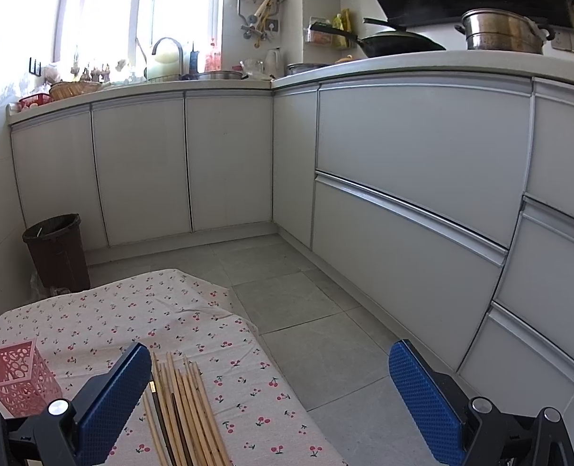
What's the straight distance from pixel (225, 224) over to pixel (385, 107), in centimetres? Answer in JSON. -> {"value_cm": 93.8}
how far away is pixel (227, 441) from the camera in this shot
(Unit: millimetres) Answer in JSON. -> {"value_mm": 267}
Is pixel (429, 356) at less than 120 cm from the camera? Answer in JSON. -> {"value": true}
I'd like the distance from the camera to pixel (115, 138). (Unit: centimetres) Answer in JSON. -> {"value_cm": 101.5}
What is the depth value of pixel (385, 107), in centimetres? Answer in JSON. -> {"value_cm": 68.3}
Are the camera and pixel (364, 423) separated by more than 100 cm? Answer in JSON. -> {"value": false}
